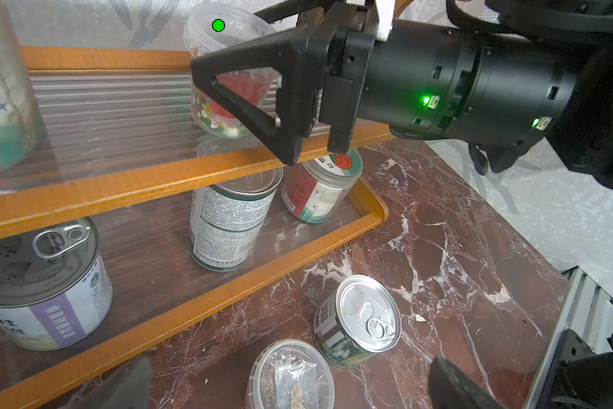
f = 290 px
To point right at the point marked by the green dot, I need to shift 5 cm to the left and 11 cm up.
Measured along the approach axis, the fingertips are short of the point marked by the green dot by 17 cm.
